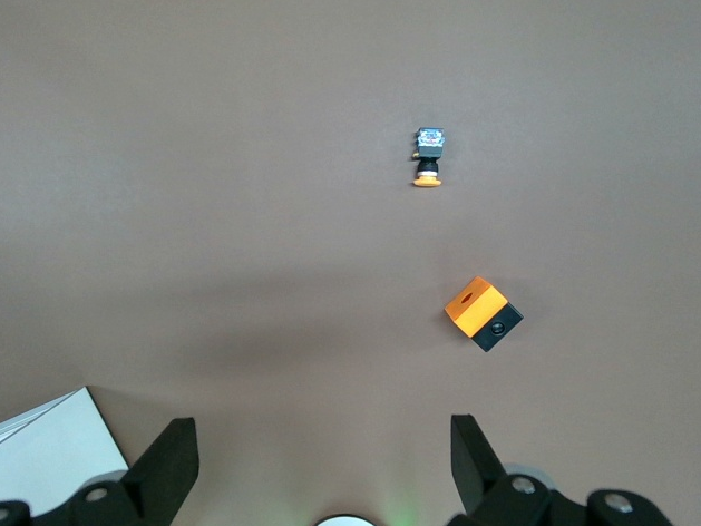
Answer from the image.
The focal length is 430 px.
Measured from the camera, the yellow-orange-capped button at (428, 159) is 0.605 meters away.
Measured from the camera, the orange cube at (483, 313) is 0.580 meters away.
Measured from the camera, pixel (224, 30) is 0.606 meters away.
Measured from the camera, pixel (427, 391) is 0.678 meters away.
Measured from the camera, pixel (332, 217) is 0.641 meters away.
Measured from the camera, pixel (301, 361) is 0.676 meters away.
